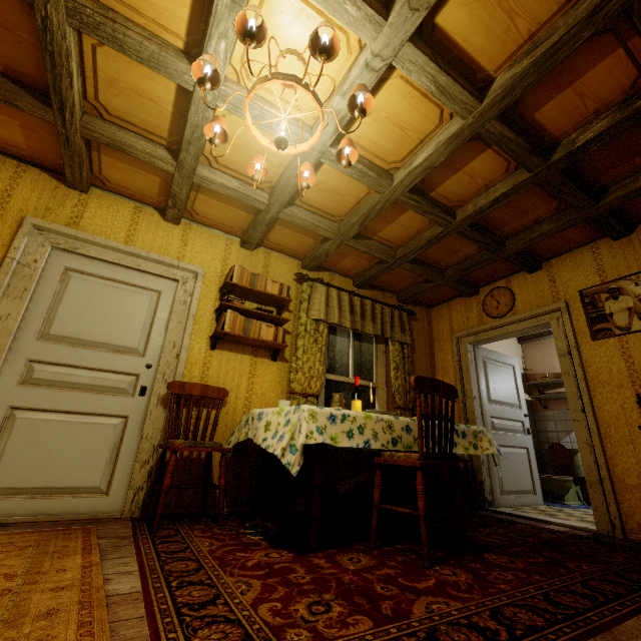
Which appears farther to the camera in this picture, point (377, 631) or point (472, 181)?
point (472, 181)

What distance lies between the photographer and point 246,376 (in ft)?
11.3

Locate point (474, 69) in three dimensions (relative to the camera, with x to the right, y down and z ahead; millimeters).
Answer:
(990, -1616, 2064)

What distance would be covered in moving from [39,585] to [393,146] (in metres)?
3.34

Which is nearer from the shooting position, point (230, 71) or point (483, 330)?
point (230, 71)

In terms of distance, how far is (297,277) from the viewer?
13.1ft

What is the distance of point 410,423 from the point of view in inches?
101

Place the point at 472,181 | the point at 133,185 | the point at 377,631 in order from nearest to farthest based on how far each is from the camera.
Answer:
the point at 377,631 < the point at 472,181 < the point at 133,185

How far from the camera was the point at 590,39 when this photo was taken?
189 cm

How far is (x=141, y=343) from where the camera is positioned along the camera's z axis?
307 cm

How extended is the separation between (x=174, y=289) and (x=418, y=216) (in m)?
2.67

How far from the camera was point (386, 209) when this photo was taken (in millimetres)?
3309

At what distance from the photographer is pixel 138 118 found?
2506mm

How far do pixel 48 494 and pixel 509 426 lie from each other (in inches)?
205

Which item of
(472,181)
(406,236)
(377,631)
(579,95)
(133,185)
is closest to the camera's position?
(377,631)

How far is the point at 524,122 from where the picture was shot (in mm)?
2373

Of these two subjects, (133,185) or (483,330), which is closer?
(133,185)

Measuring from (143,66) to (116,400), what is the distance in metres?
2.57

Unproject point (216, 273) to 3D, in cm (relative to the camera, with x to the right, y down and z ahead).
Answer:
(-117, -52, 361)

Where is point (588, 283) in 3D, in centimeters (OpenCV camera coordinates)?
(295, -40, 353)

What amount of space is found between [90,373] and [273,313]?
186 cm

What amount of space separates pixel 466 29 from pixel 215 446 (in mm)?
3278

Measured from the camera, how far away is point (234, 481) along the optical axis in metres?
3.08
